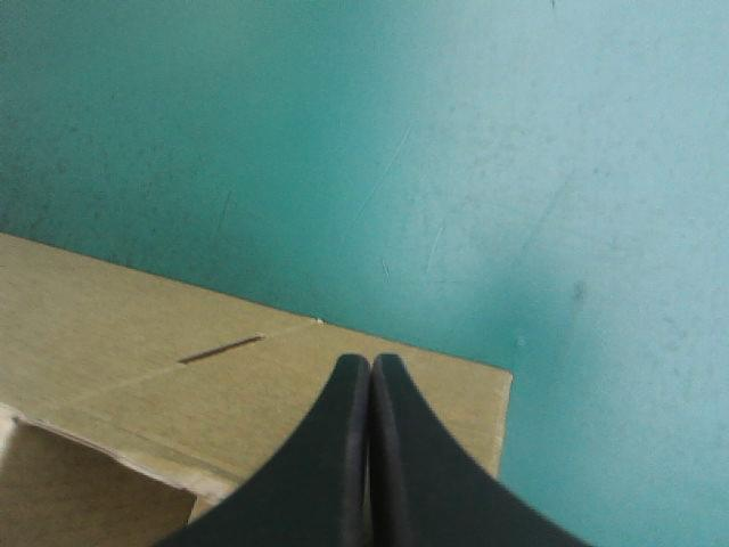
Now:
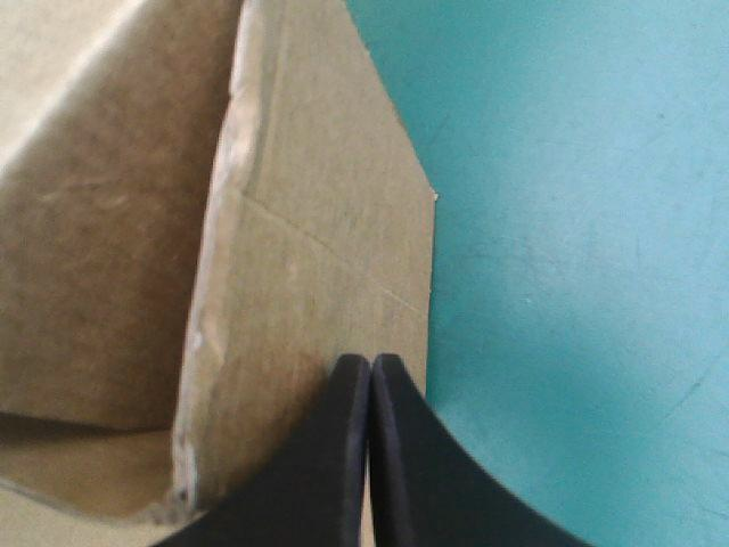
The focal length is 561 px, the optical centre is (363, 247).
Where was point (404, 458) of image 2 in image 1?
on the gripper
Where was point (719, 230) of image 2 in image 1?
[435, 238]
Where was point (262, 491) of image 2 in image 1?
on the gripper
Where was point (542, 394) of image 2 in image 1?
hidden
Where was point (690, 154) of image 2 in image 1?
[405, 185]
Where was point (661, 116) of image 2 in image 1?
[379, 161]
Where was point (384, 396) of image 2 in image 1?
on the gripper
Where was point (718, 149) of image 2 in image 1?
[422, 178]
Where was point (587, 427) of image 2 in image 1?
hidden
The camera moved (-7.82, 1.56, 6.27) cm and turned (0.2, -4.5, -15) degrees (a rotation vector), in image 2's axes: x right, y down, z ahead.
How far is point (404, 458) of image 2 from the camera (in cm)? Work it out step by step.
Match in image 1: it moves with the camera, so can't triangulate
Estimated depth ≈ 7.9 cm
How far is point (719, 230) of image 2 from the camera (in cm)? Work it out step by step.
Match in image 1: (435, 238)
Lens distortion: small
Without the rotation = (435, 238) rotated by (-0.2, 4.5, 15) degrees = (479, 265)
Disparity in x = 479 − 719 = -240 px
Pixels from centre = 479 − 363 = 116 px
Depth = (focal length × move right − pixels from centre × move ahead) ÷ disparity = (561 × (-7.82) − 116 × 6.27) ÷ (-240) = (-4387.02 − 727.32) ÷ (-240) = -5114.34 ÷ (-240) = 21.3 cm
